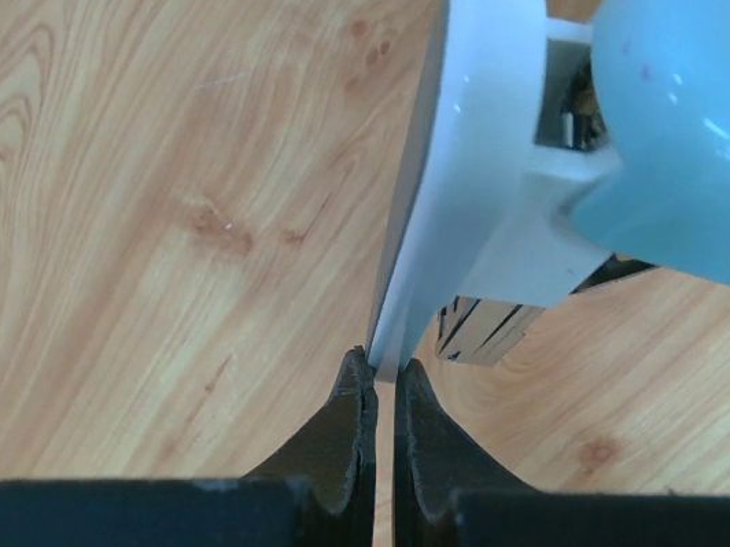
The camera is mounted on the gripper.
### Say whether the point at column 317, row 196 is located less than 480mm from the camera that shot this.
Yes

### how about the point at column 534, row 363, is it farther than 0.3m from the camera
No

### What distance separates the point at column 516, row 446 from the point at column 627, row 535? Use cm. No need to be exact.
Approx. 20cm

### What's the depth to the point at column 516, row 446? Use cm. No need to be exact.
Approx. 22cm

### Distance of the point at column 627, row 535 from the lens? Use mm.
Approx. 32mm

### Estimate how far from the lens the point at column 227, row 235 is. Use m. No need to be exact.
Approx. 0.24m

